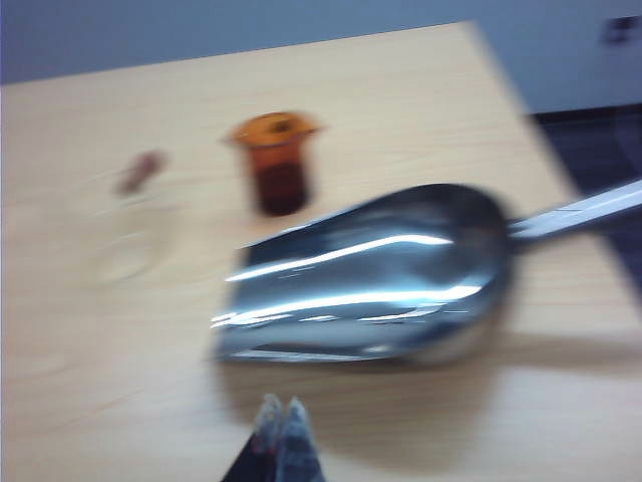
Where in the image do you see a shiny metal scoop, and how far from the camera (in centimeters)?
[371,276], 25.0 centimeters

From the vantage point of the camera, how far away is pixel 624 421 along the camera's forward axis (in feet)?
0.636

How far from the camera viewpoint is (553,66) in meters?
1.788

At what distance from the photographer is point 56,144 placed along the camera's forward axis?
0.506 m

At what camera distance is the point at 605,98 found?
187.0cm

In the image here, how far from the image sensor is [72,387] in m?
0.247

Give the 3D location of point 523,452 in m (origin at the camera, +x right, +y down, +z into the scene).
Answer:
(0.081, 0.088, 0.190)

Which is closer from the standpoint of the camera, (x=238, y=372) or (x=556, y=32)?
(x=238, y=372)

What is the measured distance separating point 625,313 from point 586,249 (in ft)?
0.167

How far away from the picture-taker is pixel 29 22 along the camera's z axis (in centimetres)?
163.7

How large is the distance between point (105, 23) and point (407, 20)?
1083 millimetres

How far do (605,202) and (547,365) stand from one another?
0.081 meters

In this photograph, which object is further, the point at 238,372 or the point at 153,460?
the point at 238,372

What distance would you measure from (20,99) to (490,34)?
158.8 centimetres

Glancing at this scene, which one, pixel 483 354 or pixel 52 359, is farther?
pixel 52 359

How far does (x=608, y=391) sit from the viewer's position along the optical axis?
0.206 m

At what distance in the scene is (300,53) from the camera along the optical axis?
2.112 feet

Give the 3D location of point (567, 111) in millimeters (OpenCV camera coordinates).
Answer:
(990, -525, 1887)
